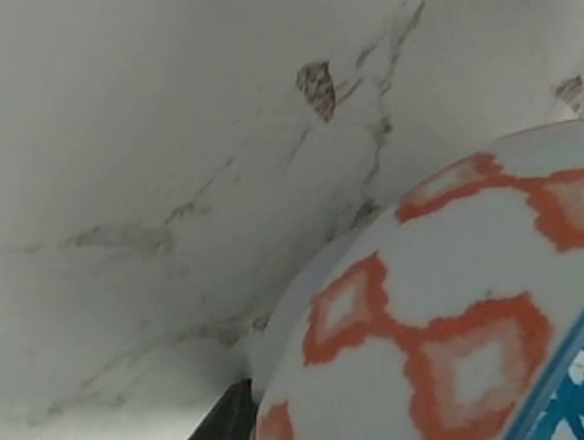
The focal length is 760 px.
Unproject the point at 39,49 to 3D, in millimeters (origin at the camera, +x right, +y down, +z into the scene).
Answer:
(-31, -21, 98)

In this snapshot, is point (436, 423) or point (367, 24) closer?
point (436, 423)

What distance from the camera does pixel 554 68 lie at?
0.143 meters

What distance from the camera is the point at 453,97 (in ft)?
0.443

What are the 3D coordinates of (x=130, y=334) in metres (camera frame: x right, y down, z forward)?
(-0.027, 0.019, 0.127)

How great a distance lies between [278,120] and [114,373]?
0.169 ft

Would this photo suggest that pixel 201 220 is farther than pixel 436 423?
Yes

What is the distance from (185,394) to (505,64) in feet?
0.277

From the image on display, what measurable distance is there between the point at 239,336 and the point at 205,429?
0.095 ft

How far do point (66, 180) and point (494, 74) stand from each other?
3.00 inches

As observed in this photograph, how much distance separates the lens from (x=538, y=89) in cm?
14.4

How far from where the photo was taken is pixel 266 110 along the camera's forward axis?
11.8 cm

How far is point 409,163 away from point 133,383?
63 mm

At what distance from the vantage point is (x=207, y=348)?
13.8 centimetres

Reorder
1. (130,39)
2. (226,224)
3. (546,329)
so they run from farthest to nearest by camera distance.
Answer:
(226,224)
(130,39)
(546,329)

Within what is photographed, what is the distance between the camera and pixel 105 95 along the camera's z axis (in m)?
0.105

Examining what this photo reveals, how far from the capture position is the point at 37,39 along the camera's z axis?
0.097m

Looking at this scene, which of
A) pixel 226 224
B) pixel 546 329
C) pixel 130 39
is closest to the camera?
pixel 546 329

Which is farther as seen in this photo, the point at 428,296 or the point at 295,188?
the point at 295,188

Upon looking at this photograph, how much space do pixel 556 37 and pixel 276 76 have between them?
57mm

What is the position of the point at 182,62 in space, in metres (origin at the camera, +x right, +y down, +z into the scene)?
(-0.015, -0.021, 0.108)

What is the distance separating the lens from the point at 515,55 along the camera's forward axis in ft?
0.449

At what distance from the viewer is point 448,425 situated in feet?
0.215
